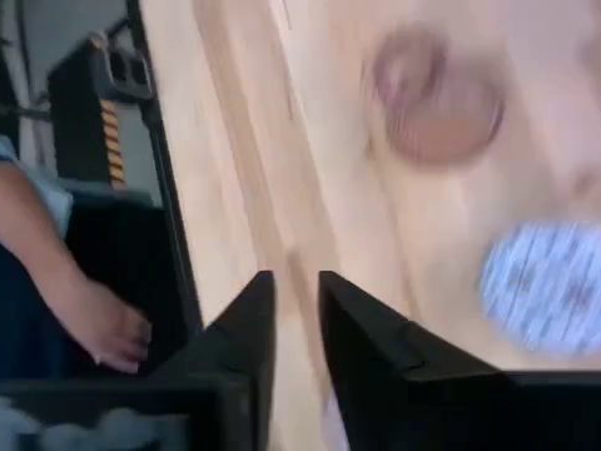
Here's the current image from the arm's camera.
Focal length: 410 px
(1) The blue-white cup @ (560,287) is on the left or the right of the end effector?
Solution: Right
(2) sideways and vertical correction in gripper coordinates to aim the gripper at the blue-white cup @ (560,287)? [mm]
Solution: 127 mm to the right, then 39 mm down
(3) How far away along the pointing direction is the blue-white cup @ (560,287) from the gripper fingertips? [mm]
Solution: 73 mm
